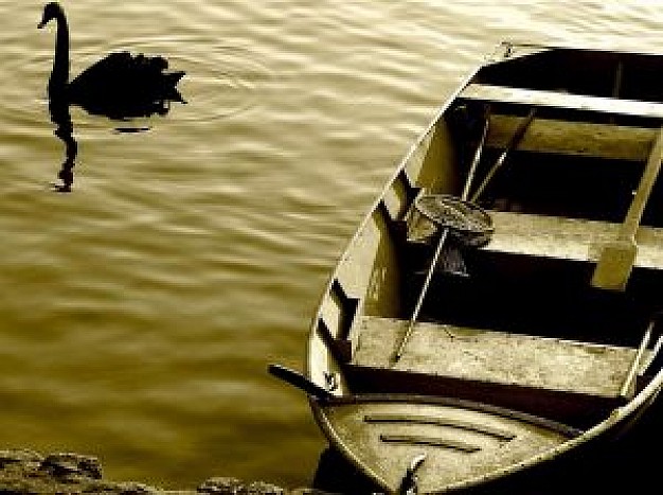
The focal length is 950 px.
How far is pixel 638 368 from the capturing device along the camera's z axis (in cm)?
654

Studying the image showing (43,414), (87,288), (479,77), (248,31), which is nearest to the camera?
(43,414)

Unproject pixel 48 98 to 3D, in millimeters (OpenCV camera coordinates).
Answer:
(-3679, -1939, 12273)

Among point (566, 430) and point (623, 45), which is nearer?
point (566, 430)

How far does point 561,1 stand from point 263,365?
42.1 feet

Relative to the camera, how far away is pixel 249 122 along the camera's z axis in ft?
39.9

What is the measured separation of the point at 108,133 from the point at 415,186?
4.51m

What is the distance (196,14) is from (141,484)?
11.5m

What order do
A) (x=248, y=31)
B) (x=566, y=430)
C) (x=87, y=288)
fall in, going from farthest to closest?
(x=248, y=31) > (x=87, y=288) > (x=566, y=430)

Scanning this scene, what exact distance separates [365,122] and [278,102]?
49.8 inches

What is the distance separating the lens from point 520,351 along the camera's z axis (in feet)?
22.5

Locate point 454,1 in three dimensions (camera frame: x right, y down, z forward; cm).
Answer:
(234, -465, 1791)

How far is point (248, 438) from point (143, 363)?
124cm

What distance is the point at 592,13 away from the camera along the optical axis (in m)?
17.5

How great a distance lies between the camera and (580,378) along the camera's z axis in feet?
21.2

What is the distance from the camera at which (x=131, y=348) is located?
786 centimetres

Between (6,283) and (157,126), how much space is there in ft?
12.7

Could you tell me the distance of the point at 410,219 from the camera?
8.48 m

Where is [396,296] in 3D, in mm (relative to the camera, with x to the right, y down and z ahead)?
(552, 413, 8008)

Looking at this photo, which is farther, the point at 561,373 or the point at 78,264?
the point at 78,264

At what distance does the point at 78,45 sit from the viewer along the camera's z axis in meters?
14.3

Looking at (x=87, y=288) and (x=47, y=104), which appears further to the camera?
(x=47, y=104)

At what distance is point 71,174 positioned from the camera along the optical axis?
10.6m
